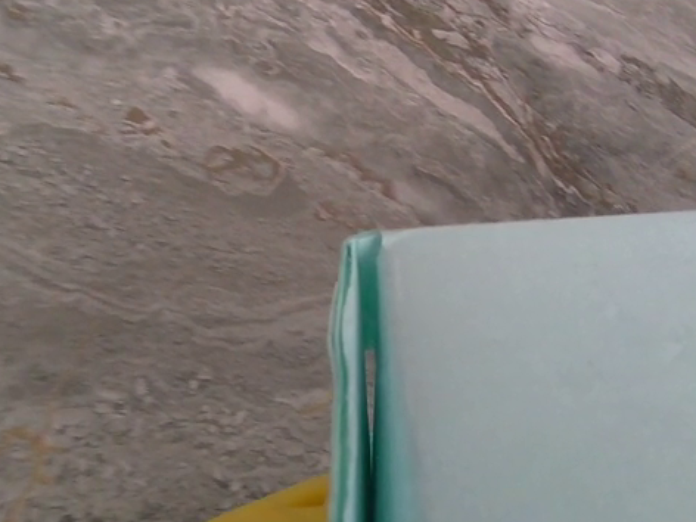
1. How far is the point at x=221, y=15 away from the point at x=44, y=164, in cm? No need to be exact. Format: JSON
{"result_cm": 8}
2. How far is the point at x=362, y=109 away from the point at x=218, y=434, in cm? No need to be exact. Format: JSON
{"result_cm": 11}
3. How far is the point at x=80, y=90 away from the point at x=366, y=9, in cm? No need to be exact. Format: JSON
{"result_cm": 11}
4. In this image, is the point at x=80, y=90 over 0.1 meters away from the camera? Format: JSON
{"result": true}
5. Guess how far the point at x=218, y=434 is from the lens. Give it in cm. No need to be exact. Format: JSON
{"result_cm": 13}
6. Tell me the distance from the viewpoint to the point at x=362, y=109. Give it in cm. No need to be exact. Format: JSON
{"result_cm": 19}
